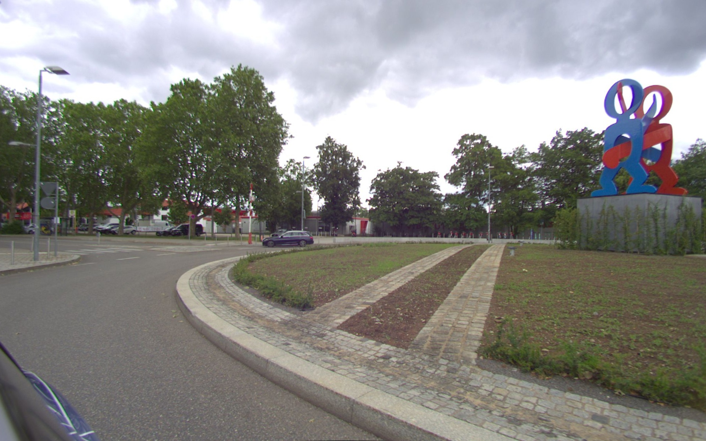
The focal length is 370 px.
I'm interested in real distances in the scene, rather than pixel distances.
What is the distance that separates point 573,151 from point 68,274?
50.9 metres

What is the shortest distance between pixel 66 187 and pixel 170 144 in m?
32.1

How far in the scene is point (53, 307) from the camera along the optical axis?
25.5 ft

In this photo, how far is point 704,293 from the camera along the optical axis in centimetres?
665

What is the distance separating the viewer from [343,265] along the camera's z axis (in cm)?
1258

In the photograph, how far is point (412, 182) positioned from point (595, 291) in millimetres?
50136

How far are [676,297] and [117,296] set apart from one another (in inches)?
459

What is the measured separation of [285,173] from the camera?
63192 millimetres

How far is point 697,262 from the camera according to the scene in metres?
11.7

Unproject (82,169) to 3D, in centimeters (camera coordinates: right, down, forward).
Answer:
(-3685, -674, 5106)

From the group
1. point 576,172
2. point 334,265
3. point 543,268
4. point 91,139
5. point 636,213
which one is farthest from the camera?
point 91,139

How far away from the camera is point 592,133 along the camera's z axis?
4804cm

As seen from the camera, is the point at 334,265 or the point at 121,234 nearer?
the point at 334,265

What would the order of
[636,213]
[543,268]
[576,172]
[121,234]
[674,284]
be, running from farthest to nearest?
[121,234] > [576,172] > [636,213] > [543,268] > [674,284]

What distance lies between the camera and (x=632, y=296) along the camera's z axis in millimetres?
6508

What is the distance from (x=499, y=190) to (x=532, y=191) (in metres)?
5.24

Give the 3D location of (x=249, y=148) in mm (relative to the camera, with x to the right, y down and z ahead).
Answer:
(-11128, -7846, 41759)

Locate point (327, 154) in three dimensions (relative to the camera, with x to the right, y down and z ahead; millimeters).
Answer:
(-3321, -10399, 60345)

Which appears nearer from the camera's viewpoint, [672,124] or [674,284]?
[674,284]

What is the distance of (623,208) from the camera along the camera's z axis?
1506 cm

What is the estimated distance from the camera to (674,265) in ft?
35.5

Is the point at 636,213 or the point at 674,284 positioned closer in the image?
the point at 674,284

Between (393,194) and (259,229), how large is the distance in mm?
32049
